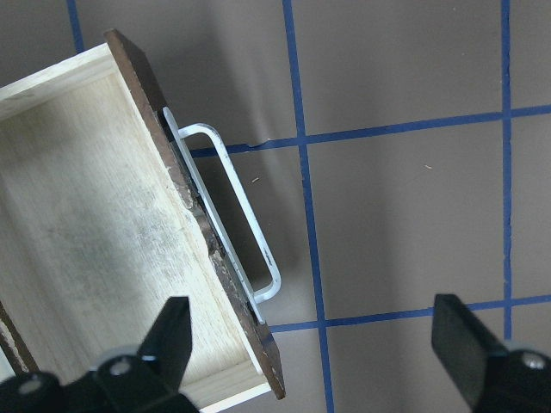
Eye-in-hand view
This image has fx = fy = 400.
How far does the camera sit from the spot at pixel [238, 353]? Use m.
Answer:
0.397
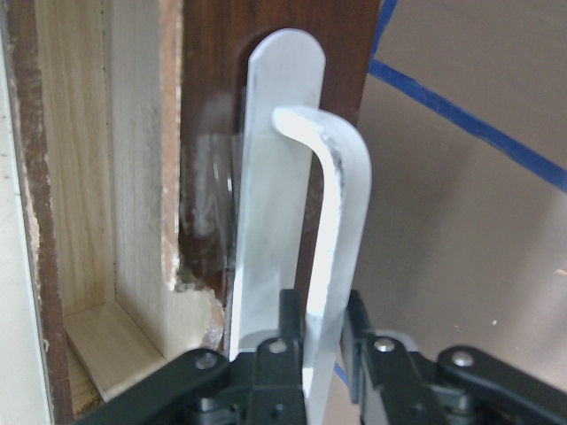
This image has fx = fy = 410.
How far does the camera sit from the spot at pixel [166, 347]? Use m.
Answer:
0.322
